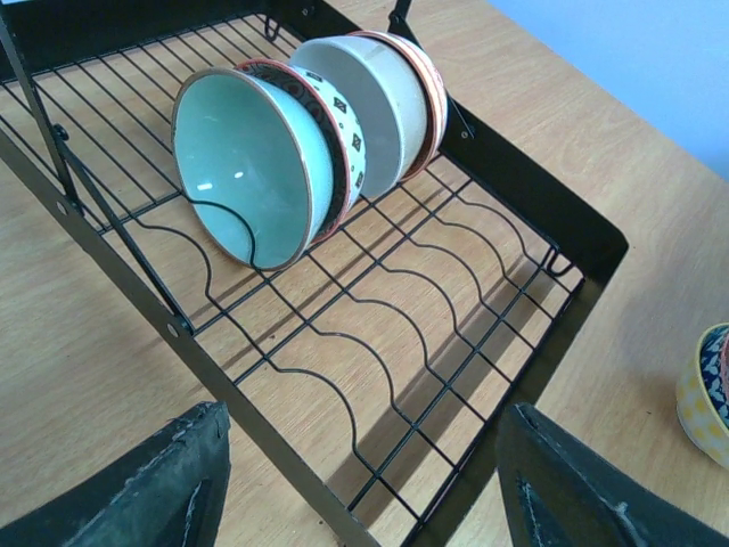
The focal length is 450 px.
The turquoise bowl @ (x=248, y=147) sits 9.7 inches from the gripper's fingertips.
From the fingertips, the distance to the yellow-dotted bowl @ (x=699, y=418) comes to 12.3 inches.
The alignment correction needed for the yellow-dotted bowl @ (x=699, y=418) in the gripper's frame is 8.9 inches to the right and 5.8 inches down.
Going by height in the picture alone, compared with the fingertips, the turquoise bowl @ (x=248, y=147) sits higher.
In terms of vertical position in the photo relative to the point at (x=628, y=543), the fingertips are further up.
